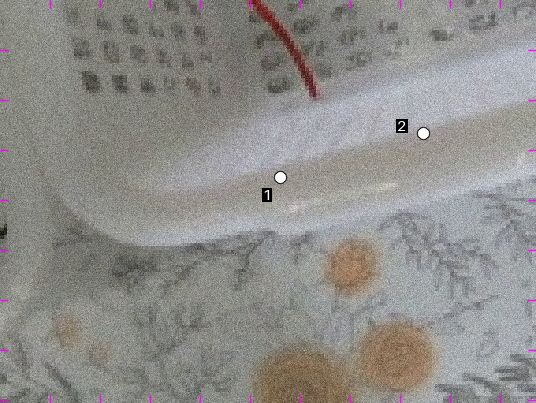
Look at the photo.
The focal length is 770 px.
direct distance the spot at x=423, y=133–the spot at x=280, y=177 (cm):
3.8
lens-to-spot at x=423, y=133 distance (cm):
19.2
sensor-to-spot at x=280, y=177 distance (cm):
20.0
